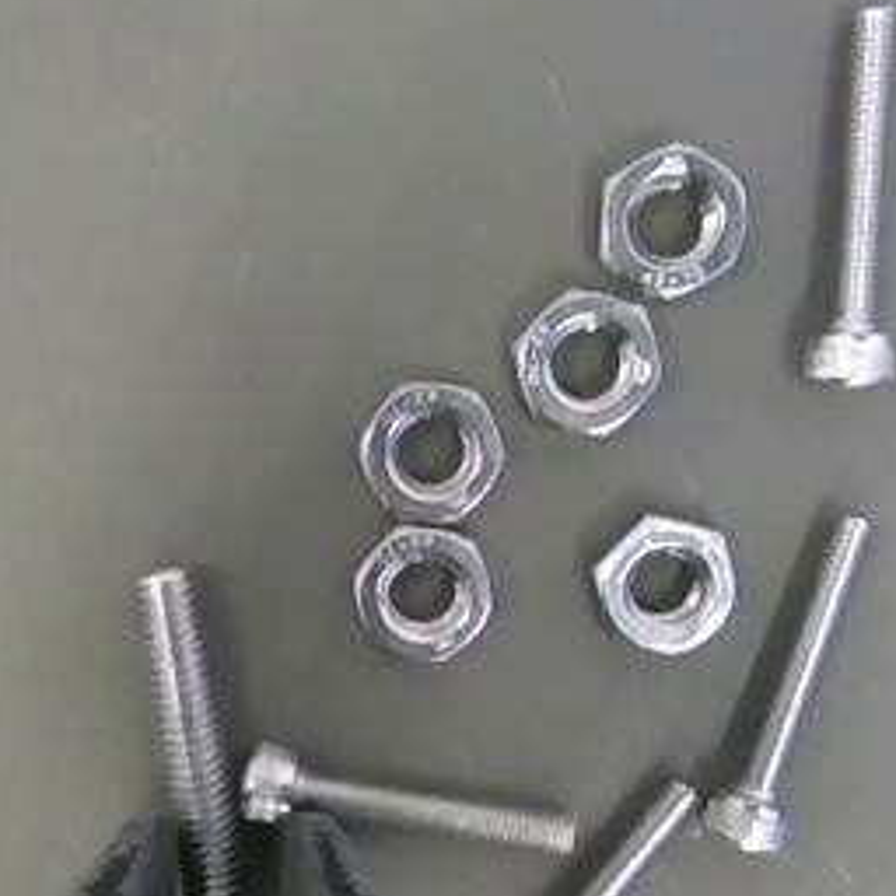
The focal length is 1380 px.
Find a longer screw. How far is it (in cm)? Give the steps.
Position in the image: (848, 355)
Opposite edges: (850, 33), (850, 386)
Span in the image = 386 - 33 = 353 px
Physical span ~ 3.3 cm
Depth = focal length * physical span / span in the image = 1380 * 3.3 / 353 = 12.9 cm
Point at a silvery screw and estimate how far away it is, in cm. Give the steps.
Position in the image: (274, 785)
Opposite edges: (243, 780), (573, 815)
Span in the image = sqrt((573 - 243)**2 + (815 - 780)**2) = 332 px
Physical span ~ 3.6 cm
Depth = focal length * physical span / span in the image = 1380 * 3.6 / 332 = 15.0 cm
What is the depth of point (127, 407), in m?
0.143
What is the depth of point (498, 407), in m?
0.140
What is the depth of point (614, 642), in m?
0.143
